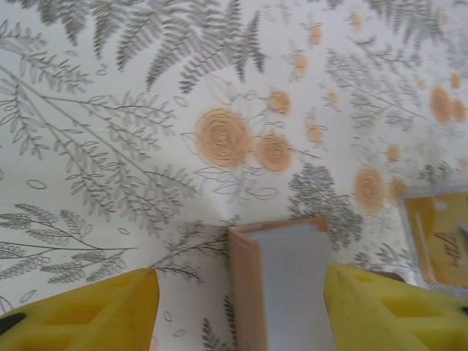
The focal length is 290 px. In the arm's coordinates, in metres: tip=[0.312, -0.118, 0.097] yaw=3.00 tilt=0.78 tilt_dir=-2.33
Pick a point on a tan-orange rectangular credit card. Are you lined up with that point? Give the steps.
Tan-orange rectangular credit card: at (437, 217)
Where the gripper would land if it went straight down: (170, 256)
Gap right in the image ≈ 0.238 m
Gap up in the image ≈ 0.021 m
Image right, in the arm's axes = (cos(yaw), sin(yaw)) = (cos(3.00), sin(3.00)) = (-0.990, 0.141)
Image up, in the arm's axes = (-sin(yaw), cos(yaw)) = (-0.141, -0.990)
Move = gap right × image right + gap up × image up = 0.238 × (-0.990, 0.141) + 0.021 × (-0.141, -0.990) = (-0.239, 0.013) m
New position = tip + move = (0.312, -0.118) + (-0.239, 0.013) = (0.073, -0.105) m
Length of the move = √((-0.239)² + 0.013²) = 0.239 m
Lined up (within 0.02 m)? 0.239 ≥ 0.02, so no
